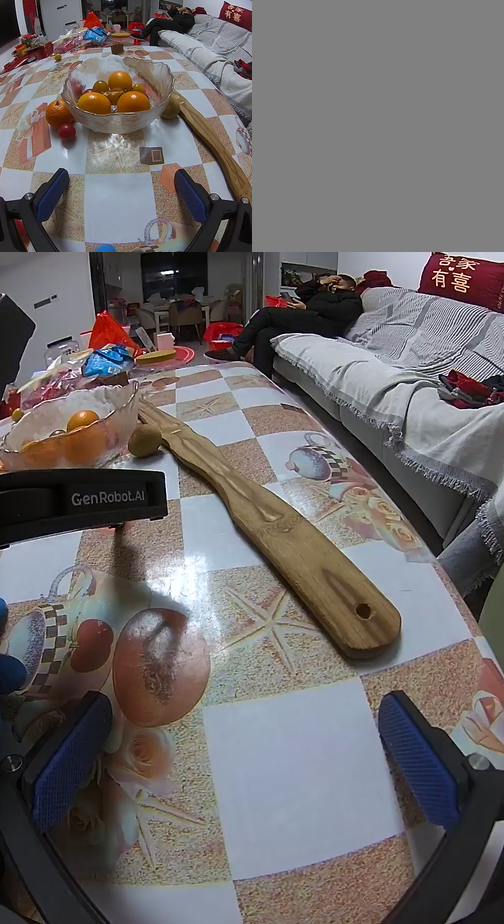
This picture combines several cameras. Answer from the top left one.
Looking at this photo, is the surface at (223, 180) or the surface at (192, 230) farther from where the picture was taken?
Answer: The more distant is the surface at (223, 180).
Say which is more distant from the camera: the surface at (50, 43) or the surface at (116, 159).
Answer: The surface at (50, 43) is further.
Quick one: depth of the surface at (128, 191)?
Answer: Approximately 103 mm.
